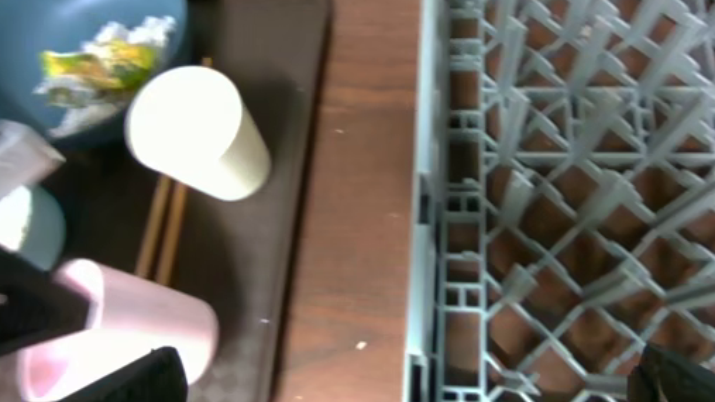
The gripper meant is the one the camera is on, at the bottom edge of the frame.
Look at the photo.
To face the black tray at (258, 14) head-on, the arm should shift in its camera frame up.
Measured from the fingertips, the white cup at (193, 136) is 251 millimeters away.
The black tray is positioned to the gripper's left.
